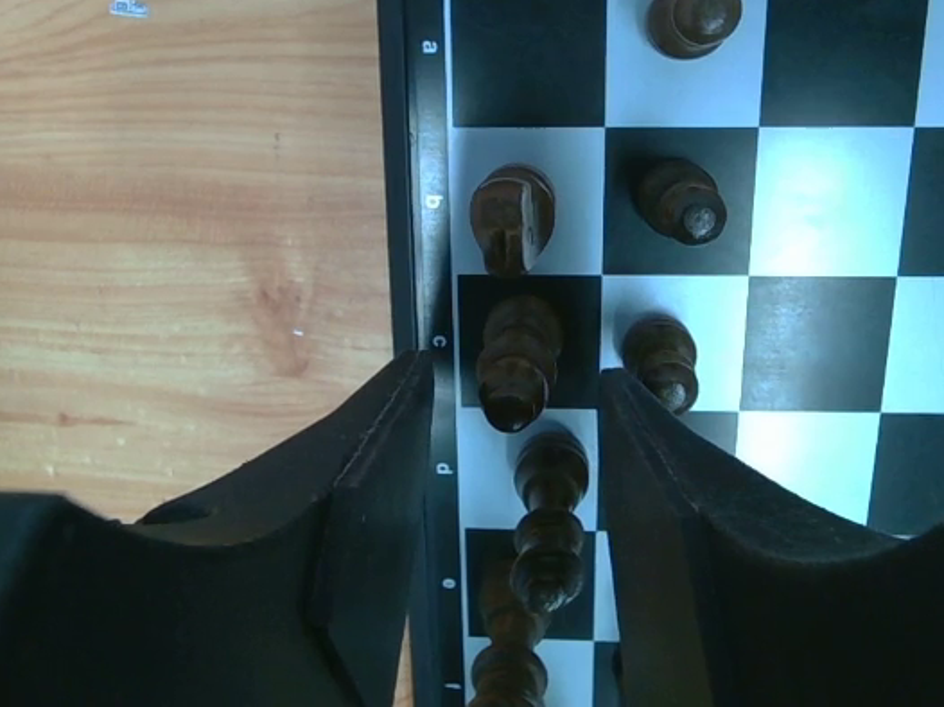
Operator: Tell me how far into the scene the dark pawn at pixel <695, 8> sits, measured from the camera. Answer in meters.
Robot: 0.129
Operator: What's the sideways correction so the jaws line up with the dark pawn at pixel <695, 8>? Answer in meters.
Robot: right by 0.030
